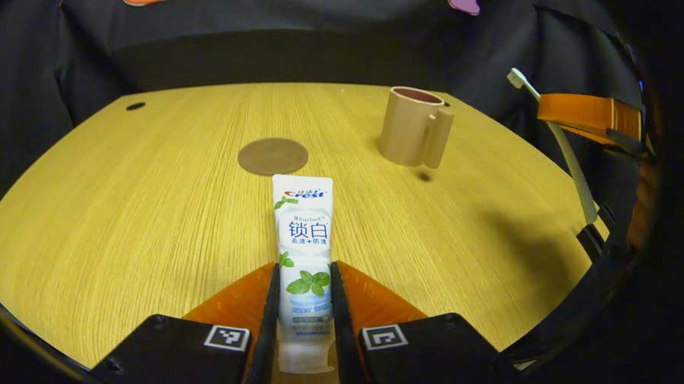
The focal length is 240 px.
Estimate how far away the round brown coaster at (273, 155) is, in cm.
31.8
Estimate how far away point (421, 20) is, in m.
0.533
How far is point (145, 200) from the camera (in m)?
0.222
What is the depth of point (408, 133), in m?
0.294
